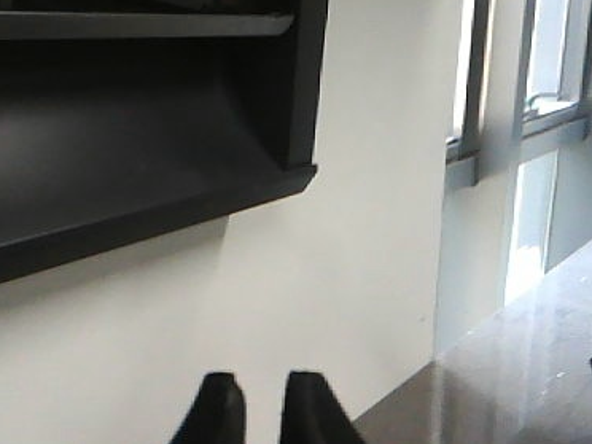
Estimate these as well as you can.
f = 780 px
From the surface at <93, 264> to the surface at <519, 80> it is 1423mm.
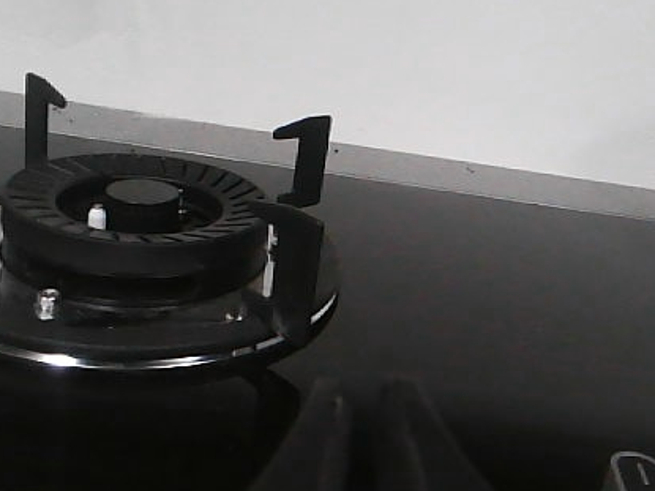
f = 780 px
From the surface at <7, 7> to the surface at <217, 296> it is 390mm.
